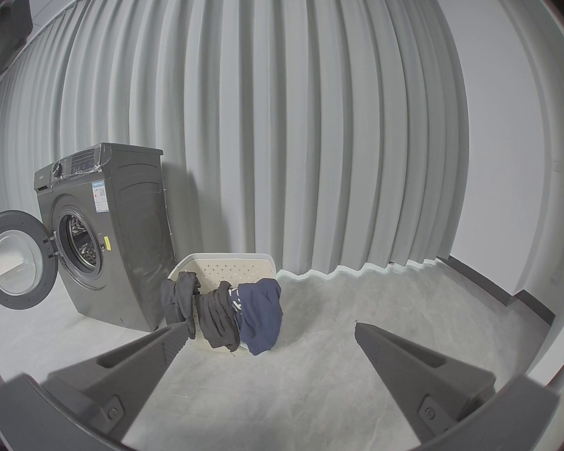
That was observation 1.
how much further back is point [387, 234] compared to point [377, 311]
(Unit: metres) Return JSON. {"answer_m": 0.334}
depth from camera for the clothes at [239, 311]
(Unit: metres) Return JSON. {"answer_m": 0.513}
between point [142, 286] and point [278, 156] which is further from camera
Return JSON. {"answer": "point [278, 156]"}
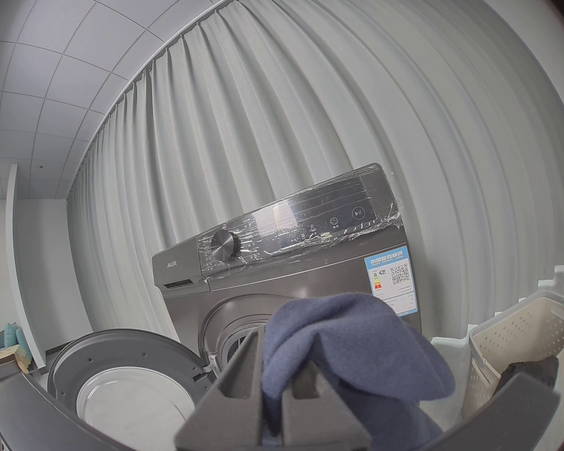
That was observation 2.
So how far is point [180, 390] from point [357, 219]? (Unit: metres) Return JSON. {"answer_m": 0.542}
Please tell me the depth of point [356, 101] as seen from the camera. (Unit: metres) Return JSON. {"answer_m": 0.719}
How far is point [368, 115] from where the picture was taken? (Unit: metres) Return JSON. {"answer_m": 0.724}
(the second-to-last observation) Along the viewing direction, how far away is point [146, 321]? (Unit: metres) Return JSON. {"answer_m": 0.614}
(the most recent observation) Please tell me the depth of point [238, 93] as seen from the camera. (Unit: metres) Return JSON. {"answer_m": 0.965}
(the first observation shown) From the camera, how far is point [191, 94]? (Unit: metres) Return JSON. {"answer_m": 0.829}
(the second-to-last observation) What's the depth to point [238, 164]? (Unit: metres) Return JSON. {"answer_m": 0.964}
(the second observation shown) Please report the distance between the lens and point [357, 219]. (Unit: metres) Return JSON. {"answer_m": 0.253}
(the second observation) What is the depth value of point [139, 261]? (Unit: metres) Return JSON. {"answer_m": 1.189}
